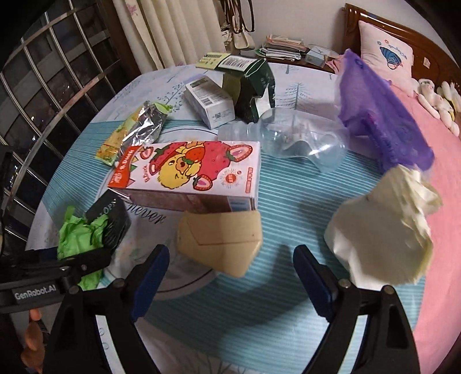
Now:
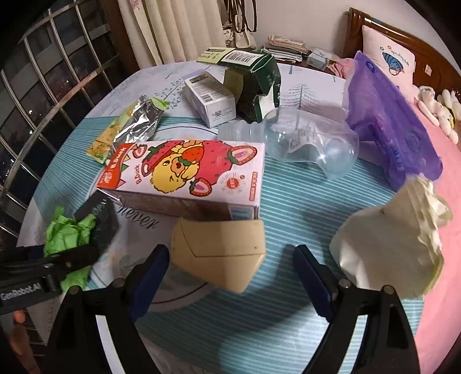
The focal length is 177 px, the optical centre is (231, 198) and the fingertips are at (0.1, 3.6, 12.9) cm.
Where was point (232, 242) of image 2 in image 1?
[231, 231]
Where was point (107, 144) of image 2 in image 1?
[115, 147]
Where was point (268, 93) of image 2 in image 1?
[263, 95]
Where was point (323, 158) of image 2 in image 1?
[315, 153]
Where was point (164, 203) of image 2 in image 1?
[171, 199]
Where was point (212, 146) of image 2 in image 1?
[212, 146]
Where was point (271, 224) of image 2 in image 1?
[268, 215]
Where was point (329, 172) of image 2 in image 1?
[322, 166]
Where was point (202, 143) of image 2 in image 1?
[203, 144]
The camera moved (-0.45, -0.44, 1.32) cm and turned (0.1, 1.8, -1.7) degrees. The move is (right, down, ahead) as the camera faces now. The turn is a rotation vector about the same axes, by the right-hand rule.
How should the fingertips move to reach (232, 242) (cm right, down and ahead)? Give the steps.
In image 1: (231, 231)
Lens distortion: small
Corrected for the turn = (231, 231) rotated by (-0.1, -1.8, 1.7) degrees = (224, 231)
Shift in y = 231 - 242 = -11 px
Pixels from centre = 231 - 198 = 33 px
Depth = (focal length · move down - pixels from centre · move ahead) / shift = (177 · (-0.44) - 33 · 1.32) / (-11) = (-77.88 - 43.56) / (-11) = -121.44 / (-11) = 11.0 cm
Right of the camera ≈ 0.0 cm
Down from the camera ≈ 2.9 cm
Offset = (right, down, depth) - fingertips = (0.0, 2.9, 11.0) - (0.1, 3.6, 12.9) = (-0.1, -0.7, -1.9) cm
Is that point where the fingertips would close? maybe
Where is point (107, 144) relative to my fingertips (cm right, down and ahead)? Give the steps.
In image 1: (115, 147)
Lens distortion: too large to triangulate
Estimated depth ≈ 15.6 cm
Right of the camera ≈ -13.8 cm
Down from the camera ≈ -6.0 cm
Offset = (right, down, depth) - fingertips = (-13.8, -6.0, 15.6) - (0.1, 3.6, 12.9) = (-13.9, -9.6, 2.7) cm
Is that point where the fingertips would close? no
